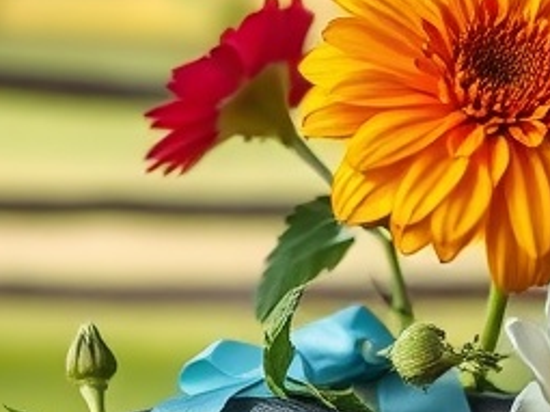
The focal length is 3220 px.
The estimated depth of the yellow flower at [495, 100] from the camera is 53.9 cm.
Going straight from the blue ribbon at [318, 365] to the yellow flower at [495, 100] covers 6.4 cm.
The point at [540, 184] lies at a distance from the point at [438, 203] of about 1.7 cm.
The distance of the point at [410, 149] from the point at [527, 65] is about 2.6 cm.
